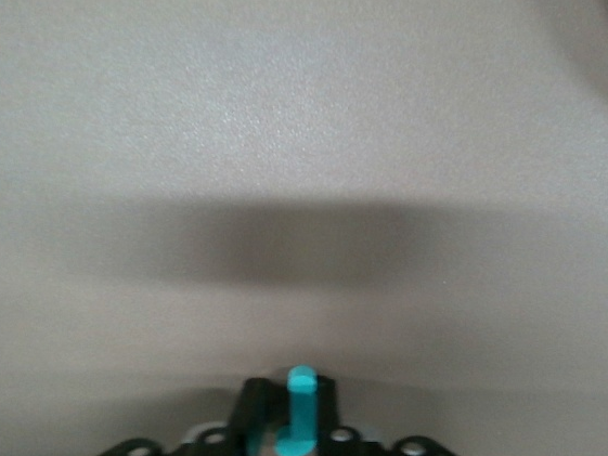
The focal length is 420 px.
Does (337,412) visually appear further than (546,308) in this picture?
No

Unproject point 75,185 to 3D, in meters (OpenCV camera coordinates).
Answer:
(-0.078, -0.014, 0.145)

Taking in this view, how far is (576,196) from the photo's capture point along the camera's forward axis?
14.7 cm

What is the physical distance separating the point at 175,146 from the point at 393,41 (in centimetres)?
8.1

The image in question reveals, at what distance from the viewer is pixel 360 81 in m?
0.142

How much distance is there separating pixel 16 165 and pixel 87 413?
92mm

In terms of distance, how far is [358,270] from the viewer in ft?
0.491

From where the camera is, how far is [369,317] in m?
0.152

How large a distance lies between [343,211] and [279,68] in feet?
0.172

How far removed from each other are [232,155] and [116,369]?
0.089 m

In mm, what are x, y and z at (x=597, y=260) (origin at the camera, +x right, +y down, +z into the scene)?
(109, 12, 150)

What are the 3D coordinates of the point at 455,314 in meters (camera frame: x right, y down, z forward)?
(0.056, 0.032, 0.152)

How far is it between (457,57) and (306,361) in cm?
11.9

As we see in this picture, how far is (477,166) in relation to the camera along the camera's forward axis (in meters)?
0.146

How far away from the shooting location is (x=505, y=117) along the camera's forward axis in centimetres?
14.4

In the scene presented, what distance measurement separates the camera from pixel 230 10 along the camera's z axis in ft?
0.457

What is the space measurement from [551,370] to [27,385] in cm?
19.6

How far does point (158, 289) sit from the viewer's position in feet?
0.492

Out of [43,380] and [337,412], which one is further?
[43,380]

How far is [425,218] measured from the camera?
0.148 metres
